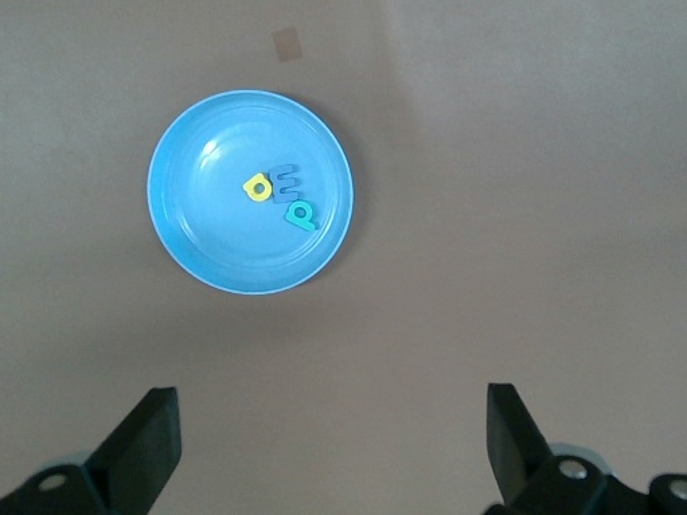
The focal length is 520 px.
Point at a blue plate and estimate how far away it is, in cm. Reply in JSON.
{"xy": [237, 242], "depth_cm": 52.6}
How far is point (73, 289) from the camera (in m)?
0.539
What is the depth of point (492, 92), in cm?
50.9
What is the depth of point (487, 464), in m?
0.566
